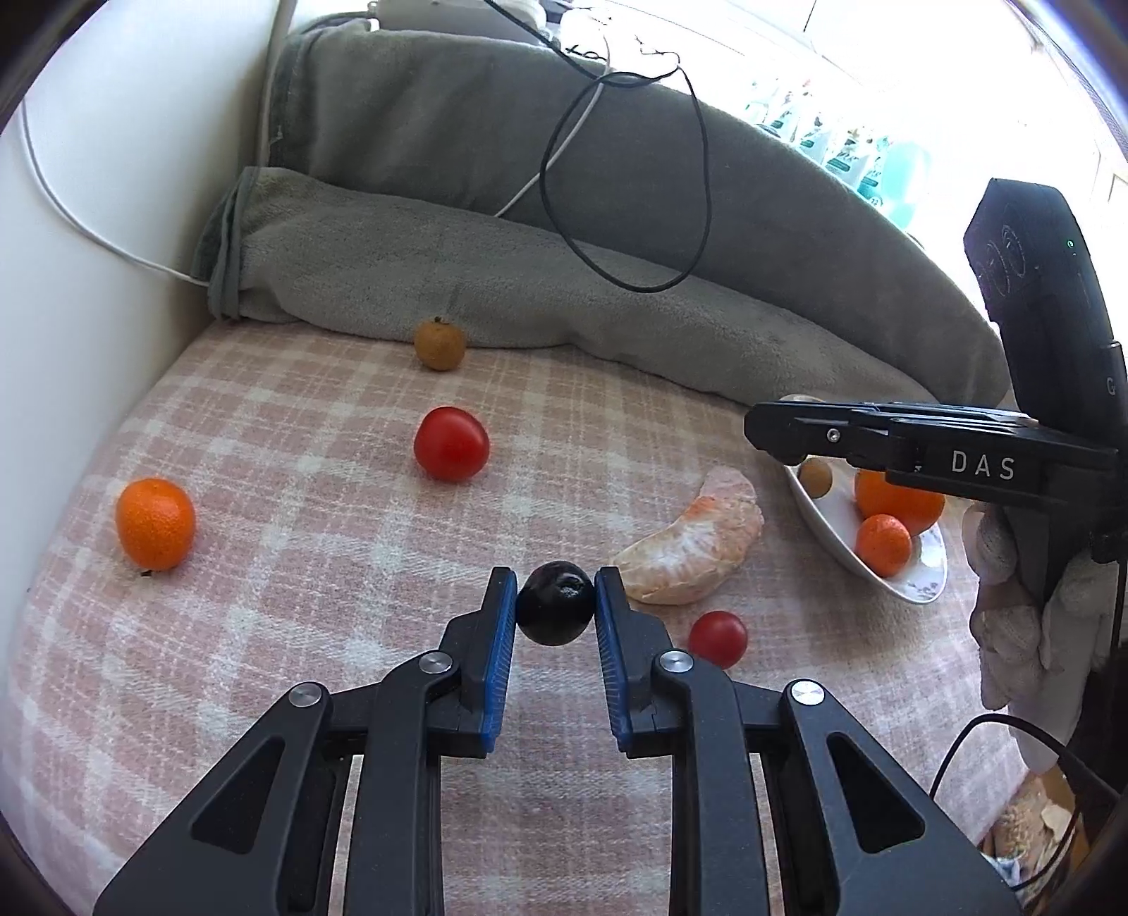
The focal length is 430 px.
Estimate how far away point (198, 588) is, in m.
0.12
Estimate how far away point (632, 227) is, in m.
0.26
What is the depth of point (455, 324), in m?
0.25
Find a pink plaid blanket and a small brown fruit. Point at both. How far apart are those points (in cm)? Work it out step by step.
Pink plaid blanket: pixel (330, 564), depth ≈ 14.5 cm
Small brown fruit: pixel (440, 344), depth ≈ 22.5 cm
Gap across the image ≈ 10.6 cm
Depth gap = 22.5 − 14.5 = 8.0 cm
Straight-line distance = √(gap across the image² + depth gap²) = √(10.6² + 8.0²) = 13.3 cm
